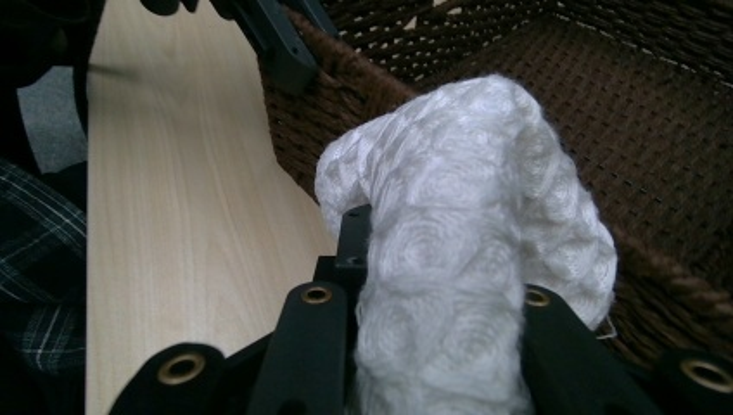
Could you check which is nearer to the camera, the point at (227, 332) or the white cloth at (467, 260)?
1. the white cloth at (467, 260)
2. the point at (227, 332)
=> 1
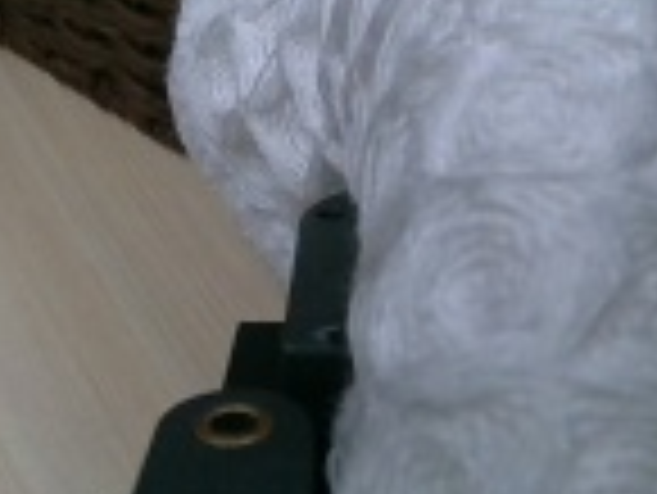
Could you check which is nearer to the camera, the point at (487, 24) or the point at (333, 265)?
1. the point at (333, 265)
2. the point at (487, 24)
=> 2
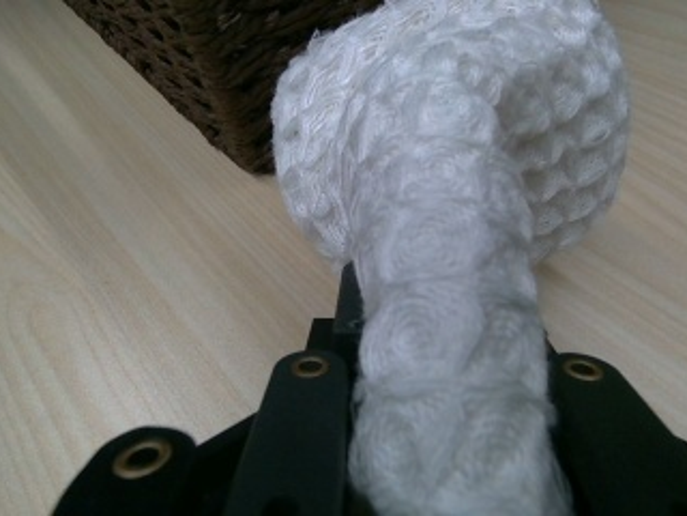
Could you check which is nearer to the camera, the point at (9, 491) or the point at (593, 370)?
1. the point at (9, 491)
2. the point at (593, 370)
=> 2
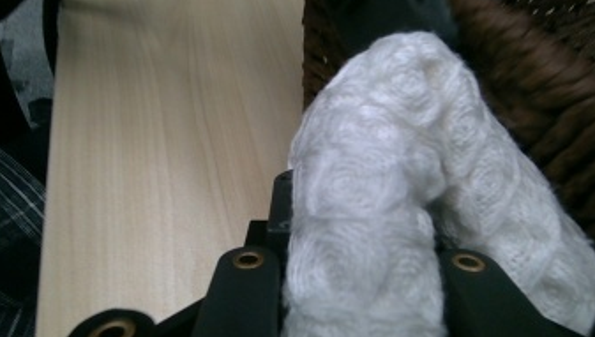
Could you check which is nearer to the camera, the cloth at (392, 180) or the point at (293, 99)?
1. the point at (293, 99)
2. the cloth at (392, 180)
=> 2
